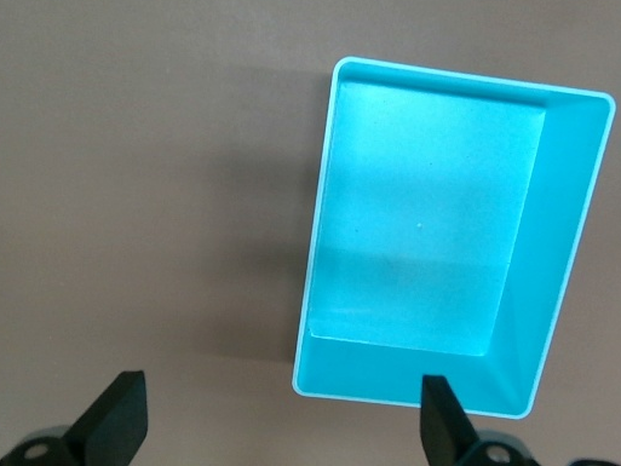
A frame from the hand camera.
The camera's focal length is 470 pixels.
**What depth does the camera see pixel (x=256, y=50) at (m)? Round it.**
about 0.47 metres

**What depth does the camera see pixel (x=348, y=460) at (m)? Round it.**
about 0.61 metres

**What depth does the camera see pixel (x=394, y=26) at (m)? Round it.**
about 0.46 metres

